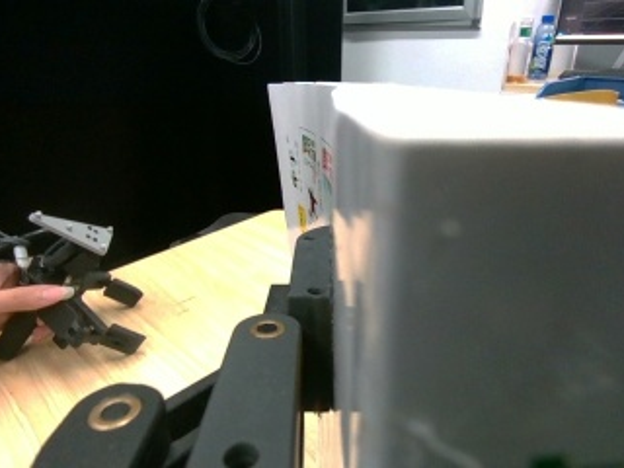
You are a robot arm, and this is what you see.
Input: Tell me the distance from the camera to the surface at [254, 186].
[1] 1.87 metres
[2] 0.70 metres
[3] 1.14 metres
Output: 1
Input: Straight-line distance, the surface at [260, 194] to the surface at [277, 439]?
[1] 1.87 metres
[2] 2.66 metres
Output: 1
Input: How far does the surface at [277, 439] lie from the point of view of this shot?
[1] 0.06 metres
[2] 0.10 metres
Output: 1
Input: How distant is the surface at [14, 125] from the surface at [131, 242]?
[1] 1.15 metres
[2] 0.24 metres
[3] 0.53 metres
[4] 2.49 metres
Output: 3
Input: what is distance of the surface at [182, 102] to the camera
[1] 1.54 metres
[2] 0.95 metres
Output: 1
